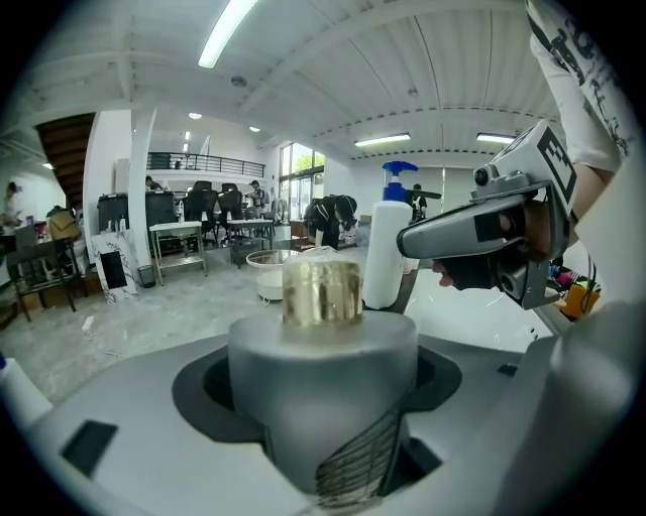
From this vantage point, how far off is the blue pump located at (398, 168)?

20 centimetres

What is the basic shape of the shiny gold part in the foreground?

A short cylinder

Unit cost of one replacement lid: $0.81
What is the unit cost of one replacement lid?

One replacement lid costs $0.81.

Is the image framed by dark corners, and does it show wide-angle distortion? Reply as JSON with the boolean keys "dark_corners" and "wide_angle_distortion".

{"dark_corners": true, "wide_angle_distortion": true}

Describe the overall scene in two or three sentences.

A wide fisheye view shows a bright, white-walled indoor workspace with desks, chairs and people in the background. In the foreground, a grey device holds a frosted container with a shiny gold top, and a white pump bottle stands behind it. On the right, a person's hand holds a grey and black handheld device.

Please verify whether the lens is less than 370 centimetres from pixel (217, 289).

yes

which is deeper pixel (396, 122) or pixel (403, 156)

pixel (403, 156)

